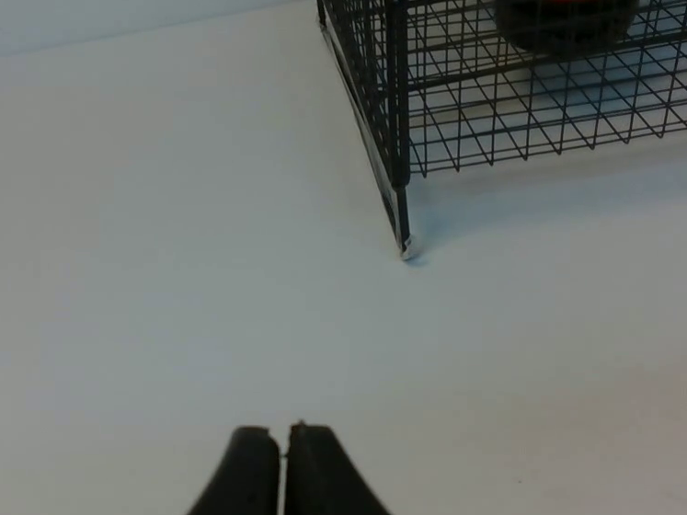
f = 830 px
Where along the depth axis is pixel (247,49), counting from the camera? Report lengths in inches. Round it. 21
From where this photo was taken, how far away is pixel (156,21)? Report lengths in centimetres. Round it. 56
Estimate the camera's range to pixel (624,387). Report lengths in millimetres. 308
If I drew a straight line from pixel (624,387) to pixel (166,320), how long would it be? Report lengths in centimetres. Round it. 18
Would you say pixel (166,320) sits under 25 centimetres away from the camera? No
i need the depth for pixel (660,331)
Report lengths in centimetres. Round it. 33
